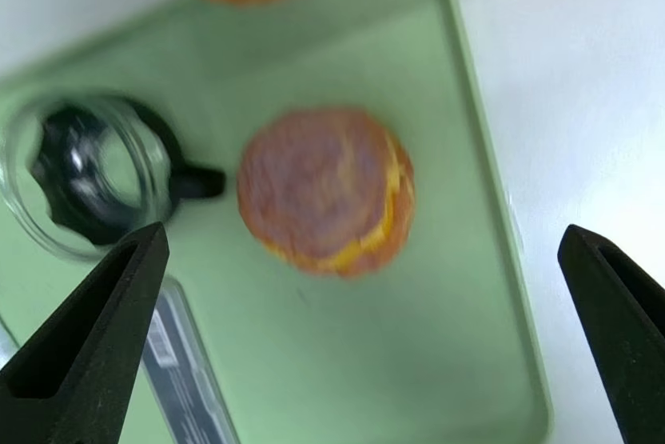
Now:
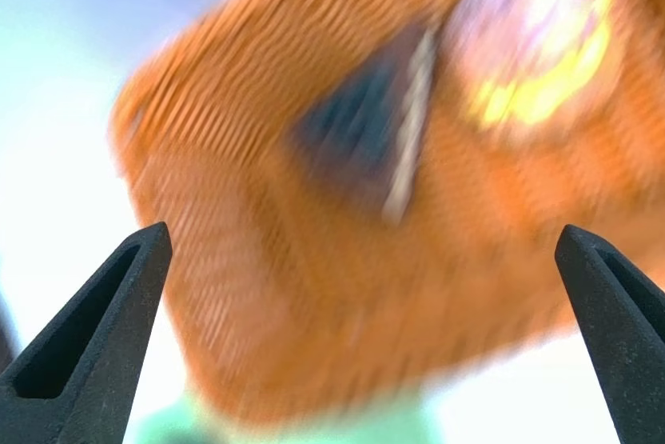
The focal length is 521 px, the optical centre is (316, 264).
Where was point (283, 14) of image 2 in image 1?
out of view
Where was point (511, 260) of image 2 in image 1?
out of view
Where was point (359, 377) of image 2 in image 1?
out of view
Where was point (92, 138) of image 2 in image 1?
out of view
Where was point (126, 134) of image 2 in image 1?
out of view
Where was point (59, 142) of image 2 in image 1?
out of view
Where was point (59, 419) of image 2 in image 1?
on the gripper
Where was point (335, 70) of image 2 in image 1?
out of view
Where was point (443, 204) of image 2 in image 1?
out of view
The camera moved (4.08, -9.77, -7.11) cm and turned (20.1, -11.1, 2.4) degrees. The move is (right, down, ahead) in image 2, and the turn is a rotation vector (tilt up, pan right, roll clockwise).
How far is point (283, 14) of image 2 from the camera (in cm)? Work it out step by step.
In image 1: out of view, so can't triangulate
Depth by eye ≈ 25.1 cm
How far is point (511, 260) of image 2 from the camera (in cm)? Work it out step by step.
In image 1: out of view, so can't triangulate
Depth by eye ≈ 25.6 cm
